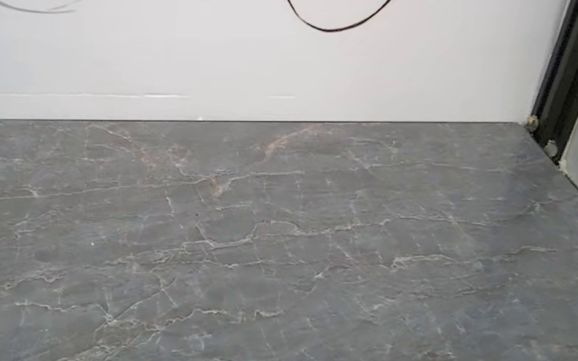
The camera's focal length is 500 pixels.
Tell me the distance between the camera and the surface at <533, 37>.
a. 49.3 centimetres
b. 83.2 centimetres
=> a
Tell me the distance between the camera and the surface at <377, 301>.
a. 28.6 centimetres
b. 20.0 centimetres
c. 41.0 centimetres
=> a
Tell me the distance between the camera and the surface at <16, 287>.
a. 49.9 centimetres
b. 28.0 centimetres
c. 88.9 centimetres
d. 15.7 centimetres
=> b
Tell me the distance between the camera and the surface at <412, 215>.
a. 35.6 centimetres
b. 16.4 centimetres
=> a
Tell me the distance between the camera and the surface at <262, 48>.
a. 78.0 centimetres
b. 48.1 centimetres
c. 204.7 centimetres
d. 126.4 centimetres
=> b
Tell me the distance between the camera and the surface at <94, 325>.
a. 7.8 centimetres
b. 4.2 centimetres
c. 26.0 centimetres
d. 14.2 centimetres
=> c
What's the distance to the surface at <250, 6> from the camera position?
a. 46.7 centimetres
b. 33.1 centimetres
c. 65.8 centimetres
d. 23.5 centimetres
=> a
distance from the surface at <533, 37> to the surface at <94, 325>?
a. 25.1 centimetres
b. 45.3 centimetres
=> b
